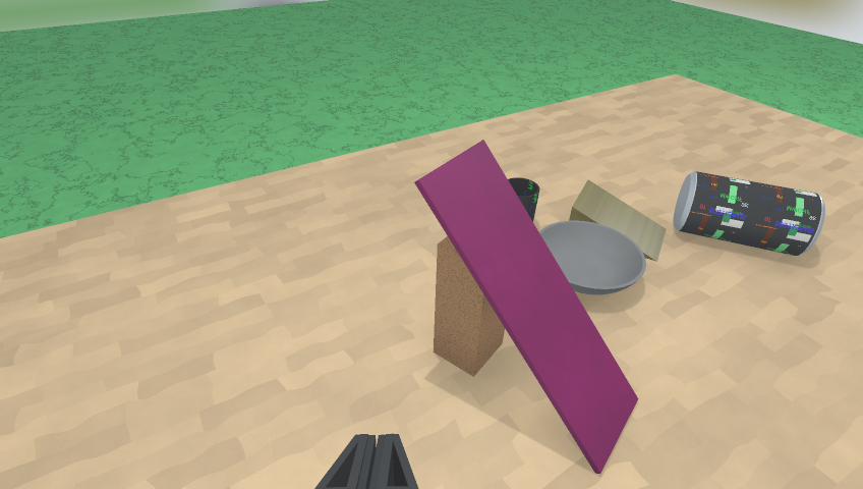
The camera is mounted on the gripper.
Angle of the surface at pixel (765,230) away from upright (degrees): 4
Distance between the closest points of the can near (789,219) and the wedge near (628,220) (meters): 0.008
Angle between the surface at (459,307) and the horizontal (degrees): 90
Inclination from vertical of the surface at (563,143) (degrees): 90
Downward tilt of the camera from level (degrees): 37
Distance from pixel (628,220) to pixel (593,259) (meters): 0.075
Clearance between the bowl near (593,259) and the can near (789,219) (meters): 0.076
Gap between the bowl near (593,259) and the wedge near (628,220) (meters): 0.007
